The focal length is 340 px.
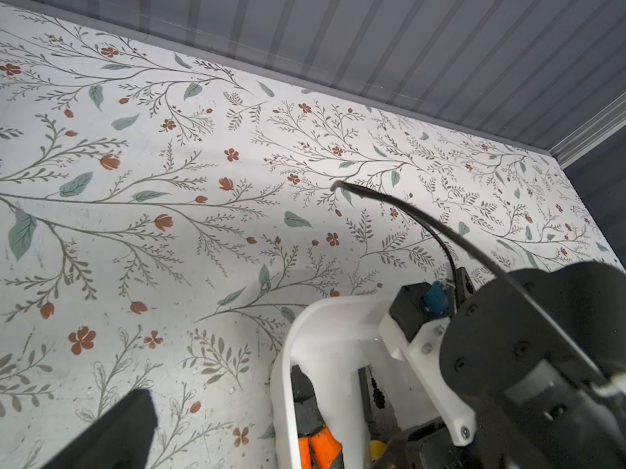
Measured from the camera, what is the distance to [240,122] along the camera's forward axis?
15.78 inches

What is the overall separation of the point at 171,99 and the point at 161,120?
1.38 inches

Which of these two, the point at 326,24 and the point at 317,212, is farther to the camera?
the point at 326,24

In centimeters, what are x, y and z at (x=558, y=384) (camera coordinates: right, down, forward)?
(7.7, 4.4, 10.9)

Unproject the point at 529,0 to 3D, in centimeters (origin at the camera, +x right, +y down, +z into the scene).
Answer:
(31.5, -32.1, 47.4)

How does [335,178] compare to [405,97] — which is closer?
[335,178]

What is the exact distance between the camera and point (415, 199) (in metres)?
0.470

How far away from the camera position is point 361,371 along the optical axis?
30.2 centimetres

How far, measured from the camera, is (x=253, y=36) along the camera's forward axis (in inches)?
18.16

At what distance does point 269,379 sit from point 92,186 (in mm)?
217

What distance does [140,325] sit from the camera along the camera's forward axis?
0.852ft

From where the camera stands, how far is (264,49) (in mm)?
481

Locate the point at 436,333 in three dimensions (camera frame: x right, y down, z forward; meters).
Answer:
(0.074, 0.055, 0.207)

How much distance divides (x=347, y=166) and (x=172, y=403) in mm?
312

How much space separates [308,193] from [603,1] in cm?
53.9

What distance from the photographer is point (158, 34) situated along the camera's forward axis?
0.440 m

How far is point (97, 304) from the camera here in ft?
0.837

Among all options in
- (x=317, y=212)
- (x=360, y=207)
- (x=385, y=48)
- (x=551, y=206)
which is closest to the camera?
(x=317, y=212)

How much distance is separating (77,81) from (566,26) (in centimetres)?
68.6

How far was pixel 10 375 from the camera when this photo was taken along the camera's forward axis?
218 millimetres

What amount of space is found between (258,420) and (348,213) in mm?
225

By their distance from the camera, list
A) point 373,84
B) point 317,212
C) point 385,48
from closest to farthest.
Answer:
point 317,212 < point 385,48 < point 373,84
